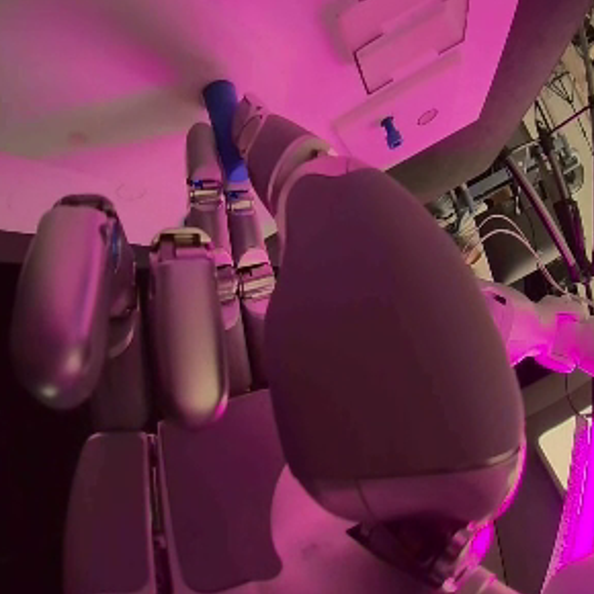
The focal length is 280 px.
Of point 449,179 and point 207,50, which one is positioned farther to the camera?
point 449,179

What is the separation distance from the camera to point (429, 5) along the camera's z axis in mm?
88

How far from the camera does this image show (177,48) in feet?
0.294

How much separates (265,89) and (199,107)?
0.125ft

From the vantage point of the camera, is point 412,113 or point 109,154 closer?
point 109,154

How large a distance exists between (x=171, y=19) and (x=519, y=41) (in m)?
0.274

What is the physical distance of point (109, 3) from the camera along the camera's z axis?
0.059m

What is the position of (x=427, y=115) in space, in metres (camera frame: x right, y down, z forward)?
(0.121, -0.128, 0.210)

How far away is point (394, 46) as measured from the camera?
4.28 inches

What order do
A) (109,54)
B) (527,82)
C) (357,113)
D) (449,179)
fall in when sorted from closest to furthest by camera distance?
(109,54) < (357,113) < (527,82) < (449,179)

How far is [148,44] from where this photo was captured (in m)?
0.082

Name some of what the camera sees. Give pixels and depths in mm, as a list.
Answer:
- small blue peg (222, 121): 114 mm

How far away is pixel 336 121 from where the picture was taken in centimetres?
18.9

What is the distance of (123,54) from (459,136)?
1.265 feet

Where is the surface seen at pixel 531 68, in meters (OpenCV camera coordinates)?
(0.267, -0.187, 0.193)

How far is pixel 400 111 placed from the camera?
19.0 cm

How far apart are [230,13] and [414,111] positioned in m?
0.174

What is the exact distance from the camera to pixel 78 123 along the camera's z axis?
0.099 metres
